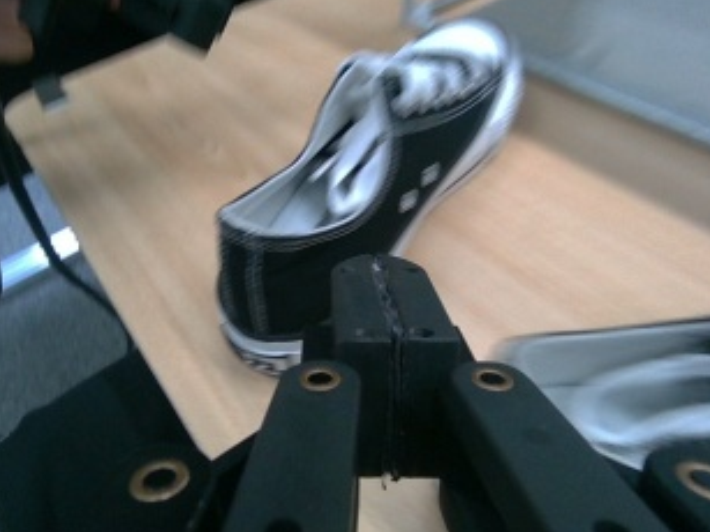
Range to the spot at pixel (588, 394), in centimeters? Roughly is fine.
15
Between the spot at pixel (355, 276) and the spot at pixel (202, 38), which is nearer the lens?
spot at pixel (355, 276)
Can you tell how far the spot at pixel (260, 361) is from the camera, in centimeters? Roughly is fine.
21
